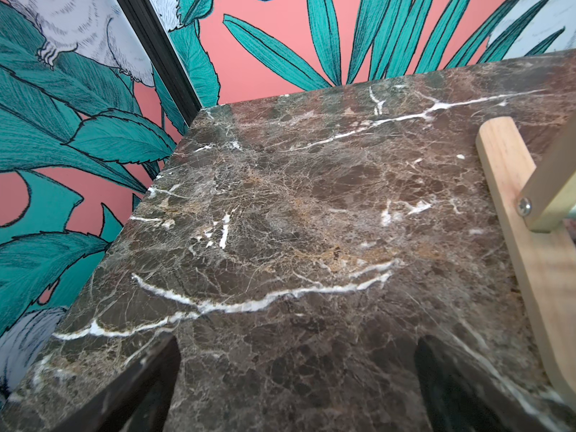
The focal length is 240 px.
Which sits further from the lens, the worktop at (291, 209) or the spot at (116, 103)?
I think the spot at (116, 103).
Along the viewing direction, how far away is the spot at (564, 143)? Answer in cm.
I'd say 12.6cm.
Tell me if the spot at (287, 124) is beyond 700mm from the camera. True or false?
false
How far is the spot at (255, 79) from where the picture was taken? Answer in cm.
It's roughly 41.0cm from the lens.
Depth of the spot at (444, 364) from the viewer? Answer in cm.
Maybe 7.8cm.
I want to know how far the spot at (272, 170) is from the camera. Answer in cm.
The depth is 27.8cm.
